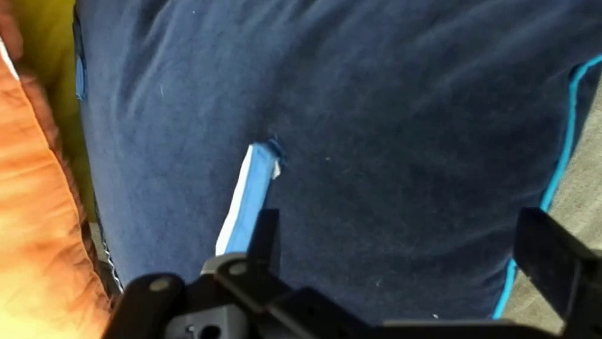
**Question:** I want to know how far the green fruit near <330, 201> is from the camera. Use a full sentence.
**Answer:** This photo doesn't show any green fruit.

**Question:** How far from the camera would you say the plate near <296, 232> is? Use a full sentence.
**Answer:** I can't find the plate in this picture.

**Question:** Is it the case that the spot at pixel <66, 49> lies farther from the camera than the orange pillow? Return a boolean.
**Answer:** True

